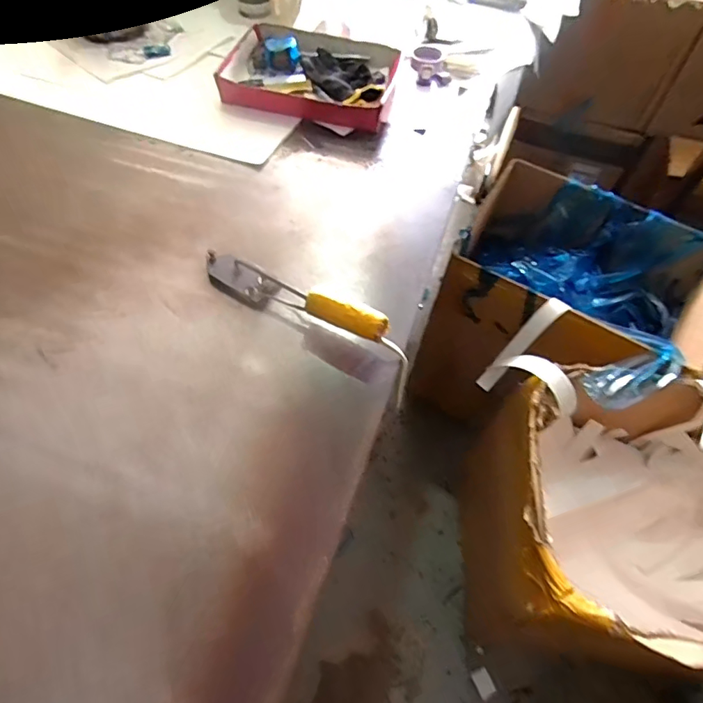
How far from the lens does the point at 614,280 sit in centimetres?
119.9

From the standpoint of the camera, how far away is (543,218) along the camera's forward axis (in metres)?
1.25

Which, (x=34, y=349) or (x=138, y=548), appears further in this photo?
(x=34, y=349)

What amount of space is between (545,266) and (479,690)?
993 millimetres

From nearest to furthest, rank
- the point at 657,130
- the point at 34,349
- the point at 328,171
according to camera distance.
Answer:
the point at 34,349 < the point at 328,171 < the point at 657,130

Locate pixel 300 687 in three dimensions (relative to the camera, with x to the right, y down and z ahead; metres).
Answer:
(-0.111, 0.729, 1.046)

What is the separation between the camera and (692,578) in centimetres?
97.5

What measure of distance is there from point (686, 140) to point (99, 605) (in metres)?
1.82

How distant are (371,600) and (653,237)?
1082 mm

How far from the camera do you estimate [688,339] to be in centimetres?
96.6

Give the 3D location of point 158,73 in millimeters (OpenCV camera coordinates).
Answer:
(-372, -536, 928)

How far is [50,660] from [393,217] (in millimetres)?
645

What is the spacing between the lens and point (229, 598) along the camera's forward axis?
1.436 ft

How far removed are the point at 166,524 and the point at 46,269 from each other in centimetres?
39.4

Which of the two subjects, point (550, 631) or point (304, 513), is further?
point (550, 631)

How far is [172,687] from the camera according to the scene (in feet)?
1.30

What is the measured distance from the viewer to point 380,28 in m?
1.01

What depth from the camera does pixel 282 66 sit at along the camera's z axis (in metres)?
0.92

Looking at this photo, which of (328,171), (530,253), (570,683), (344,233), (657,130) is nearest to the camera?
(344,233)

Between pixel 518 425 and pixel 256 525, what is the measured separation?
2.078 ft

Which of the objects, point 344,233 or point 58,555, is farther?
point 344,233

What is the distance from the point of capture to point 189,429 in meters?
0.53

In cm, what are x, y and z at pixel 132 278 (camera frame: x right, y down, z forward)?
(-29.1, -9.8, 64.0)
